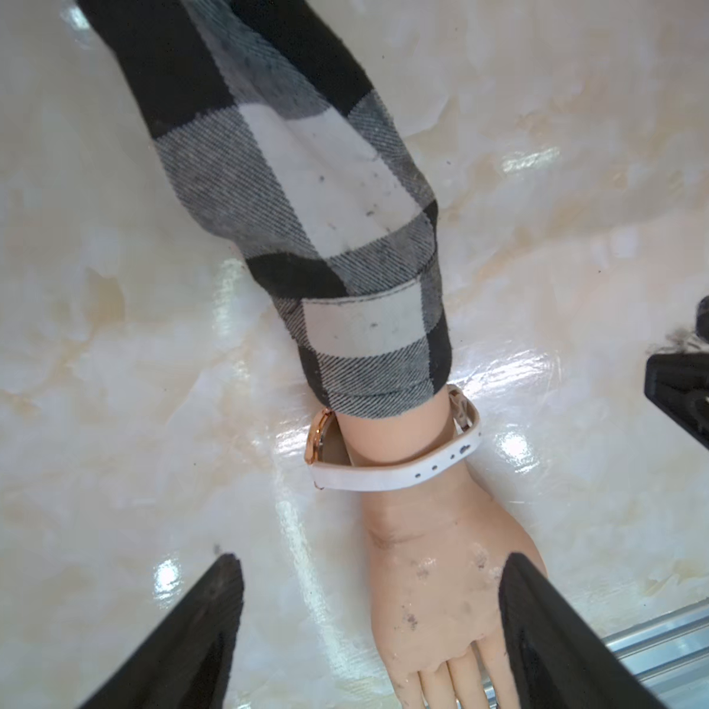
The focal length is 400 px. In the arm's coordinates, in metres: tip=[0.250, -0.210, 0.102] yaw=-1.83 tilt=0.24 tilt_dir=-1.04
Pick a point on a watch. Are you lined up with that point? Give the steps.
Watch: at (325, 454)
Where the gripper would land: (353, 452)
Error right in the image ≈ -0.010 m
Error up in the image ≈ -0.007 m
Image right, in the arm's axes = (cos(yaw), sin(yaw)) = (cos(-1.83), sin(-1.83)) = (-0.256, -0.967)
Image up, in the arm's axes = (-sin(yaw), cos(yaw)) = (0.967, -0.256)
Move = error right · image right + error up · image up = -0.010 · (-0.256, -0.967) + (-0.007) · (0.967, -0.256) = (-0.004, 0.011) m
Target = tip + move = (0.250, -0.210) + (-0.004, 0.011) = (0.246, -0.199) m
Distance to move = √((-0.004)² + 0.011²) = 0.012 m
Lined up (within 0.02 m)? 0.012 < 0.02, so yes
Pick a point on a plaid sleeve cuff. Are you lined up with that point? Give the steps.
Plaid sleeve cuff: at (293, 173)
Where the gripper would land: (353, 452)
Error right in the image ≈ -0.015 m
Error up in the image ≈ 0.087 m
Image right, in the arm's axes = (cos(yaw), sin(yaw)) = (cos(-1.83), sin(-1.83)) = (-0.256, -0.967)
Image up, in the arm's axes = (-sin(yaw), cos(yaw)) = (0.967, -0.256)
Move = error right · image right + error up · image up = -0.015 · (-0.256, -0.967) + 0.087 · (0.967, -0.256) = (0.088, -0.008) m
Target = tip + move = (0.250, -0.210) + (0.088, -0.008) = (0.338, -0.218) m
Distance to move = √(0.088² + (-0.008)²) = 0.088 m
Lined up (within 0.02 m)? 0.088 ≥ 0.02, so no
